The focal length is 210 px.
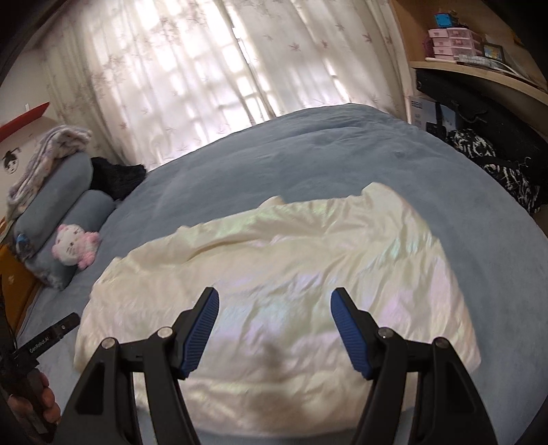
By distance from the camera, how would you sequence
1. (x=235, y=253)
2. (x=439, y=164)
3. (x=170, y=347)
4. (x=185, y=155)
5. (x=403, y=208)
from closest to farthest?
1. (x=170, y=347)
2. (x=403, y=208)
3. (x=235, y=253)
4. (x=439, y=164)
5. (x=185, y=155)

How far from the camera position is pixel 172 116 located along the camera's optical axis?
1.010m

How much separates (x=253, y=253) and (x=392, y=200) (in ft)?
0.622

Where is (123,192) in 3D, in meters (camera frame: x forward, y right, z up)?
(0.940, -0.851, 0.243)

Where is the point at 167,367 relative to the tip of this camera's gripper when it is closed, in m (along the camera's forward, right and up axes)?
(-0.075, -0.037, -0.008)

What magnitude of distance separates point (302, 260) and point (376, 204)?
12.4 centimetres

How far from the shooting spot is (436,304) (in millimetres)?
148

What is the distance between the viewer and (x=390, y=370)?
0.170 feet

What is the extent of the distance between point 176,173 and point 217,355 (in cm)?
87.4

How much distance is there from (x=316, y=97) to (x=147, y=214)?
1025 millimetres

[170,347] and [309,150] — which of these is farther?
[309,150]

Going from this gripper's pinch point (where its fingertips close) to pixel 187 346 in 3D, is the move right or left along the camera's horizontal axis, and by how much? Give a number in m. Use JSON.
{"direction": "left", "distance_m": 0.035}

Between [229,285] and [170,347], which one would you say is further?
[229,285]

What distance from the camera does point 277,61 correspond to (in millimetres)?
827

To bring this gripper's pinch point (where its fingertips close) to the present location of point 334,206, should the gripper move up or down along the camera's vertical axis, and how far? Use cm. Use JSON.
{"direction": "up", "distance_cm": 7.5}

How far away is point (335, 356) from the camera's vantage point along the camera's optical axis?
6.49 inches

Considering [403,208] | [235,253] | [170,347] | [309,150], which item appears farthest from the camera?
[309,150]

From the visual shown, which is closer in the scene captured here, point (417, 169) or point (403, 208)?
point (403, 208)

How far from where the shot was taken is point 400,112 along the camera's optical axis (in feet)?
2.786

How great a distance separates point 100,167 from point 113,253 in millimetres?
795

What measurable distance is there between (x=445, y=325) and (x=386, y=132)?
60.2cm

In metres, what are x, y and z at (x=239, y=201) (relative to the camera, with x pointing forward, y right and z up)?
(0.493, -0.084, 0.084)

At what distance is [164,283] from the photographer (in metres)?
0.264

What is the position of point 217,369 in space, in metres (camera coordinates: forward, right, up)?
(0.189, -0.062, -0.145)

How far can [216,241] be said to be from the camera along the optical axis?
287mm

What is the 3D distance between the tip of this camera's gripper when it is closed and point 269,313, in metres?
0.087

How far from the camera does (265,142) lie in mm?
740
